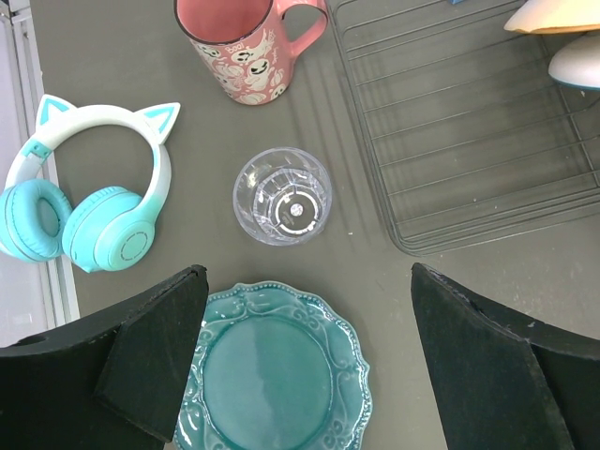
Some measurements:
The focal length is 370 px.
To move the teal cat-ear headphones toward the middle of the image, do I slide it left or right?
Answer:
Right.
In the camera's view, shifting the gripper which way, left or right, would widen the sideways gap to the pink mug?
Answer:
Right.
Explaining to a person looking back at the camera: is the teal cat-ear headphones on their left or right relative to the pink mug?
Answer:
Right.
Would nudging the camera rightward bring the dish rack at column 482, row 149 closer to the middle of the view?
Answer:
Yes.
